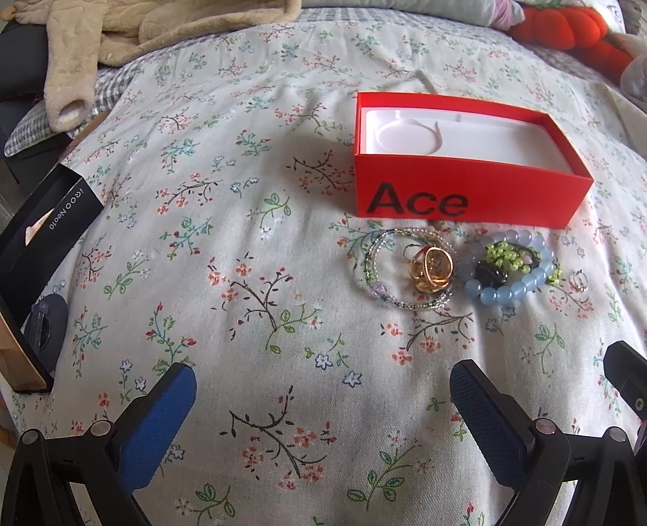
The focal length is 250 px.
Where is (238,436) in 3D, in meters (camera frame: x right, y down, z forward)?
(-0.045, 0.087, 0.135)

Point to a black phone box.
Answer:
(44, 226)

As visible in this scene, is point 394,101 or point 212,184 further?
point 212,184

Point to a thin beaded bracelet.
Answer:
(373,266)

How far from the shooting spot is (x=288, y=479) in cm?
12.4

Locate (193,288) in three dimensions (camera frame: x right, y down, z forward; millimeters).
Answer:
(-88, 10, 185)

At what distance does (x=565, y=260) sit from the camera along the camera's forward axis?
175 mm

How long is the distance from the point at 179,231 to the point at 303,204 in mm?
99

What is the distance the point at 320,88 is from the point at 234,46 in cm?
24.8

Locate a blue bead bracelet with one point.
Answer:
(509, 285)

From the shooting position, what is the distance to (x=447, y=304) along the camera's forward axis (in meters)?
0.174

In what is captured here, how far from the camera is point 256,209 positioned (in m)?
0.219

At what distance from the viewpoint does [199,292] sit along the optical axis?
0.604 ft

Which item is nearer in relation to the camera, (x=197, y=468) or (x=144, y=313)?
(x=197, y=468)

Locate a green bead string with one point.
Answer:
(504, 254)

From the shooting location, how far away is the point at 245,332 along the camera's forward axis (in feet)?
0.555

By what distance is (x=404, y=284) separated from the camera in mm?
185

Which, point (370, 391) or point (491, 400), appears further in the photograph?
point (370, 391)

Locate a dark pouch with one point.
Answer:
[46,323]

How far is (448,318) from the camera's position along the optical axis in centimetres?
16.8

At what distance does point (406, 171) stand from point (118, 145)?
367 mm

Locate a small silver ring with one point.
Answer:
[579, 281]

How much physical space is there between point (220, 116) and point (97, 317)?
0.251 meters
